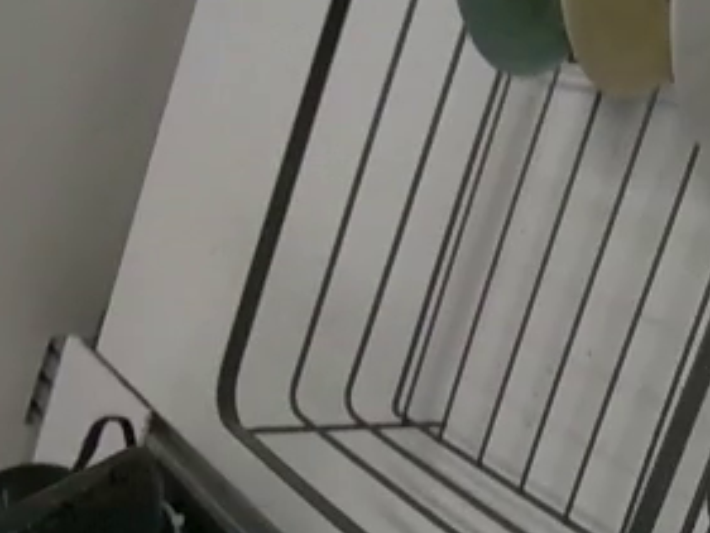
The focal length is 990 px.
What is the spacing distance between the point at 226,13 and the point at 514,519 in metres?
0.50

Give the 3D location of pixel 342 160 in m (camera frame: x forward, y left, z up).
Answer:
(0.637, 0.006, 0.066)

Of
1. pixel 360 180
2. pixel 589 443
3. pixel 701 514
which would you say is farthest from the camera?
pixel 360 180

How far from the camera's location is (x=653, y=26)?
1.140 ft

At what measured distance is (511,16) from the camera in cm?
39.1

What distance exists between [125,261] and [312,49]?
0.970 ft

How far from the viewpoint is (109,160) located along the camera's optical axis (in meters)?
0.95

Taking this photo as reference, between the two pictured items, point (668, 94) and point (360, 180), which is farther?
point (360, 180)

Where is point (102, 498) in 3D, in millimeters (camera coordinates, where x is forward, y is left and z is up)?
(128, 32, -30)

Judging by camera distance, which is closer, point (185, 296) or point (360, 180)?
point (360, 180)

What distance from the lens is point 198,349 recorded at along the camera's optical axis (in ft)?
2.46

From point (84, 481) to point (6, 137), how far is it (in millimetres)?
826

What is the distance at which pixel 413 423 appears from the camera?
0.53m

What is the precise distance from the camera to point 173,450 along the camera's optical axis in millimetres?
754

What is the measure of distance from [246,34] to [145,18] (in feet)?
0.63

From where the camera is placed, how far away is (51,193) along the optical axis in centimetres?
93.5

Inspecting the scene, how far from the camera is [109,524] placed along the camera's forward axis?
0.426 ft

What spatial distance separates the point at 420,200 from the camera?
56.4 cm

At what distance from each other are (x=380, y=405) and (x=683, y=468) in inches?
8.26

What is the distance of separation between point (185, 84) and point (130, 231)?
0.452 ft

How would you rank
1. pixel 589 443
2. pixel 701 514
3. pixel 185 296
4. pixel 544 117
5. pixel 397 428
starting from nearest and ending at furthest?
pixel 701 514
pixel 589 443
pixel 544 117
pixel 397 428
pixel 185 296

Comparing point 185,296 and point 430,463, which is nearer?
point 430,463

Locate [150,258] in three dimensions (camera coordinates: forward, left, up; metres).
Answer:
(0.847, 0.167, 0.005)
